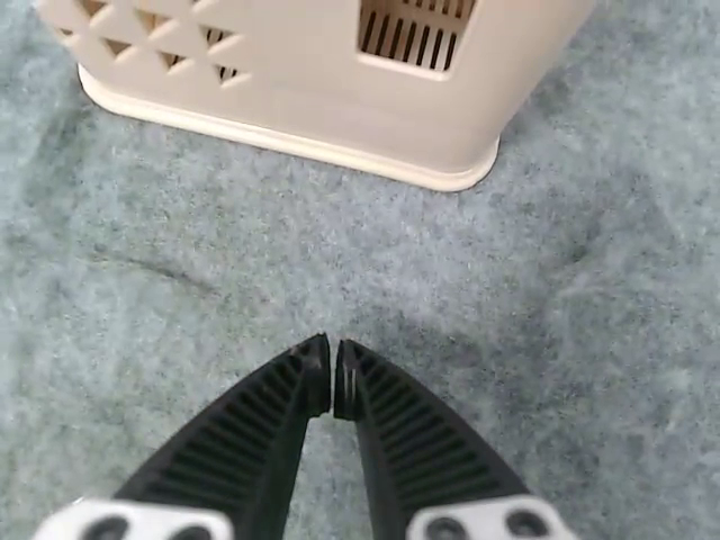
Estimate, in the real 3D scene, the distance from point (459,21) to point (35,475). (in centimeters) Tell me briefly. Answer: The segment joining point (459,21) and point (35,475) has a length of 17.6 cm.
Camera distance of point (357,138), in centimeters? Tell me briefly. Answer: The estimated depth of point (357,138) from the camera is 15.8 cm.
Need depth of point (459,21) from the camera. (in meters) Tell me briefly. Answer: In this image, the depth of point (459,21) is roughly 0.148 m.
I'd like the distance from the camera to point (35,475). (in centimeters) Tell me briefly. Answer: Point (35,475) appears at a camera distance of 14.1 cm.
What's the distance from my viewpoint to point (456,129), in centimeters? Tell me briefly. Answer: From the lens, point (456,129) is about 14.2 cm away.
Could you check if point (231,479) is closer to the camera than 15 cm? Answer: Yes
